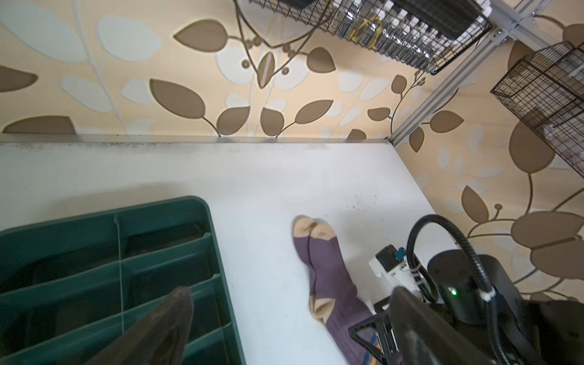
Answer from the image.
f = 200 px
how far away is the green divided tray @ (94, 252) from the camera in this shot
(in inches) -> 11.9
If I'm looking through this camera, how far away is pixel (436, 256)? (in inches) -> 11.0
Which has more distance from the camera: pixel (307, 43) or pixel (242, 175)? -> pixel (242, 175)
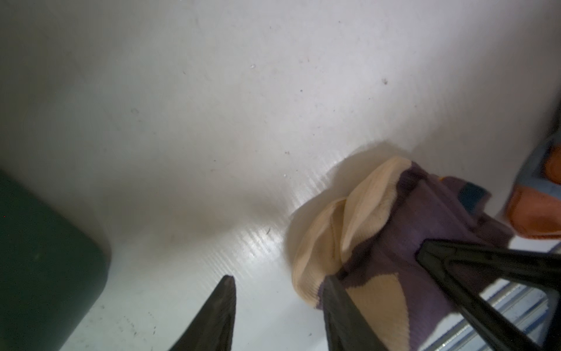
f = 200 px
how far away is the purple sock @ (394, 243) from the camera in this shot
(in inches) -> 4.8
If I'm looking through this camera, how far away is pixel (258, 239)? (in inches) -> 5.0
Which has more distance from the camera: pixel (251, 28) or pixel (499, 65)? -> pixel (499, 65)
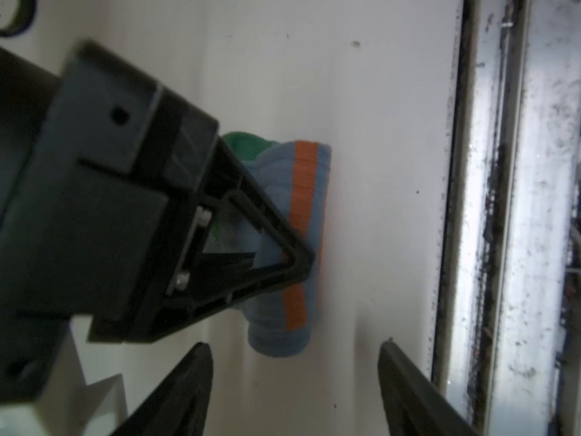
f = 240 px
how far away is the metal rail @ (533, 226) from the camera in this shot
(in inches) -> 4.1
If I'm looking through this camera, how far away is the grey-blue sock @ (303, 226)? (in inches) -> 4.7
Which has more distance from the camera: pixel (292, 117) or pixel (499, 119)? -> pixel (292, 117)
